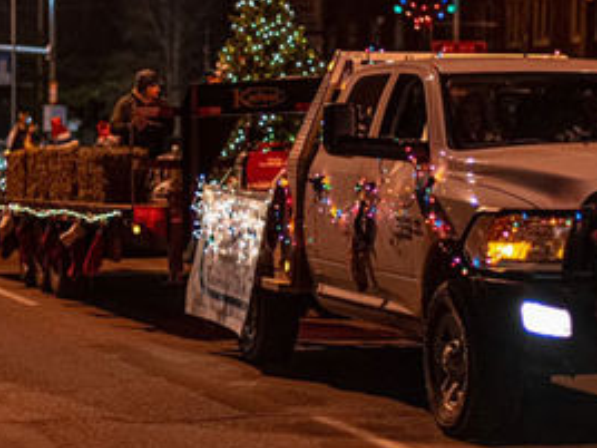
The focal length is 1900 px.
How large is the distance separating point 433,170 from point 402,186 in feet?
1.14

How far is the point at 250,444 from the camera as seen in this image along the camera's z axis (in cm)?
999

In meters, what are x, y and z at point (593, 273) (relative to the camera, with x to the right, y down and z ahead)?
(1.46, 0.24, 9.46)

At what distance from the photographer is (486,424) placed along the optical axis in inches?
392

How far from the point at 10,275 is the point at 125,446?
1196 centimetres

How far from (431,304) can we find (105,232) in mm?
7497

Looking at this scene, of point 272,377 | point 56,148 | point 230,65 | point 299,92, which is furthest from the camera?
point 230,65

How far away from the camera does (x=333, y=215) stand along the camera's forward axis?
12.0 meters

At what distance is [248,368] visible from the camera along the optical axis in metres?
13.2

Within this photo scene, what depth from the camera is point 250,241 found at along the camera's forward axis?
13.3 meters

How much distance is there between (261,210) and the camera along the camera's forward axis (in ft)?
43.0

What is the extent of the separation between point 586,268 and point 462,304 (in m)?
0.83

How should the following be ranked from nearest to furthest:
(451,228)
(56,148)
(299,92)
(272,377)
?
(451,228), (272,377), (299,92), (56,148)

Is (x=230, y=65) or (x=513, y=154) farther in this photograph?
(x=230, y=65)

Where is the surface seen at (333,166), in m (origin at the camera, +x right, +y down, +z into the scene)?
(0.22, -0.37, 12.05)

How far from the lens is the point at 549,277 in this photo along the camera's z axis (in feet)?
31.3

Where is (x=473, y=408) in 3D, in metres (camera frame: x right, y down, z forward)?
(0.91, 0.96, 9.92)

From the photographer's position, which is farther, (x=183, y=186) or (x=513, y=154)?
(x=183, y=186)

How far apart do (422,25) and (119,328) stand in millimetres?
6071

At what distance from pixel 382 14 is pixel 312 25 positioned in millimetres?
20006

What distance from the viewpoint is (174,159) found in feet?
57.0

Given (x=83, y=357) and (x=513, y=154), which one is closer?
(x=513, y=154)

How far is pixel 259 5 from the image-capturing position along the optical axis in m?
41.6
